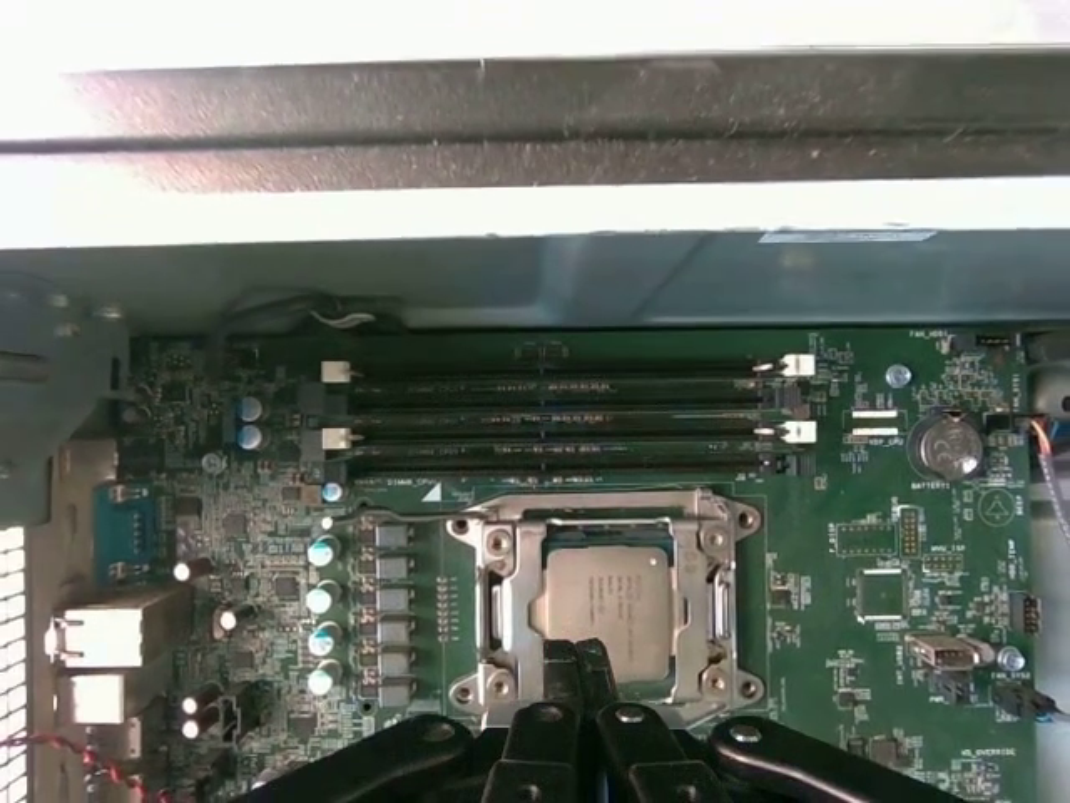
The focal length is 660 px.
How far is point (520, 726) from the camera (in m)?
0.10
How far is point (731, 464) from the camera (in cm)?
21.7
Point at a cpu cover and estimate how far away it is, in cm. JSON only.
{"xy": [500, 604], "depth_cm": 21.1}
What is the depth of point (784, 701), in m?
0.22
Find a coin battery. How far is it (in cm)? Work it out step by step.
Location: (950, 444)
Opposite edges: (909, 433), (982, 453)
Size in pixels = √((982 − 909)² + (453 − 433)²) = 76 px
Actual size ≈ 2.3 cm
Distance = focal length × actual size / size in pixels = 660 × 2.3 / 76 = 20.0 cm
